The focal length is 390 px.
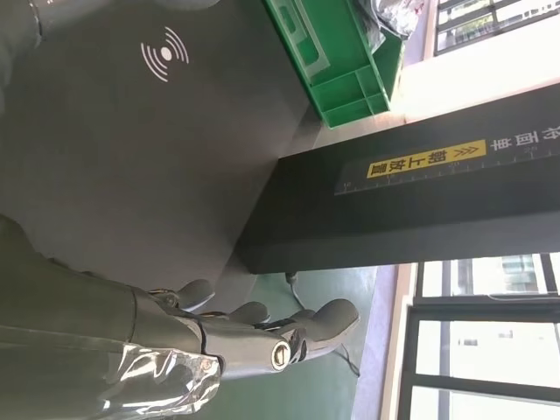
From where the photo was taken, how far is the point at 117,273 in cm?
25.6

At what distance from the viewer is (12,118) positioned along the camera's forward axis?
0.207 meters

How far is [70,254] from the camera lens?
22.9 cm

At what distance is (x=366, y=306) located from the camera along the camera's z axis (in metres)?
0.721

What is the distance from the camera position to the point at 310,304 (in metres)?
0.531
